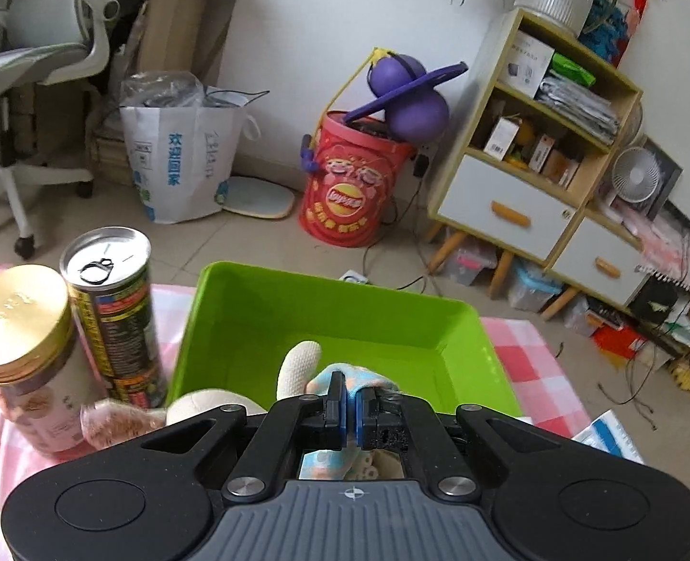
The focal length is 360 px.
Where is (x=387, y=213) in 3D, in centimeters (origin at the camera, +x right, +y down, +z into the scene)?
(13.3, -21.2, 111.9)

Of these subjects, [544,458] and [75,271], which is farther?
[75,271]

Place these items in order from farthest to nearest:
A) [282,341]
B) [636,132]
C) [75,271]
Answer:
[636,132] → [282,341] → [75,271]

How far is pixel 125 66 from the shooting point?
2.403 feet

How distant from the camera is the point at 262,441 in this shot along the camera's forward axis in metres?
0.074

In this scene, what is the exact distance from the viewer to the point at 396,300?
1.042 ft

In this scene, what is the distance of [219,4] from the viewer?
88.9cm

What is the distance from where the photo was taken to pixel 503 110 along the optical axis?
0.820 meters

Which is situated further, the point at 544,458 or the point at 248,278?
the point at 248,278

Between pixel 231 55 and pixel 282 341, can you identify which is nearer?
pixel 282 341

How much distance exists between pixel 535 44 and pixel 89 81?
1.283m

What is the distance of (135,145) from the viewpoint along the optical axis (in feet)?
2.561

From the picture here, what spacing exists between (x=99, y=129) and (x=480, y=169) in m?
1.155

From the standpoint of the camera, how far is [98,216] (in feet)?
2.754

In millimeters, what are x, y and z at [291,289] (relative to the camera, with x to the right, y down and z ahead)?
(-45, 7, 296)

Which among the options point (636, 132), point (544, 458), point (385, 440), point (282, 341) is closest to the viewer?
point (544, 458)

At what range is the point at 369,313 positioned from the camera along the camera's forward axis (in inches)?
12.70

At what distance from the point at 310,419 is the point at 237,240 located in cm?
90.7

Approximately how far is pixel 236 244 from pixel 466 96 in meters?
0.749

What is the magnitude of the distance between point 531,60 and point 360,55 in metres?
0.509

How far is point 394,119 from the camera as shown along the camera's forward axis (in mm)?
837

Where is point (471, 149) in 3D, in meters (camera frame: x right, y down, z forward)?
(0.306, -0.323, 0.793)

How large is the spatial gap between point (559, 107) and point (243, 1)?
98.9cm
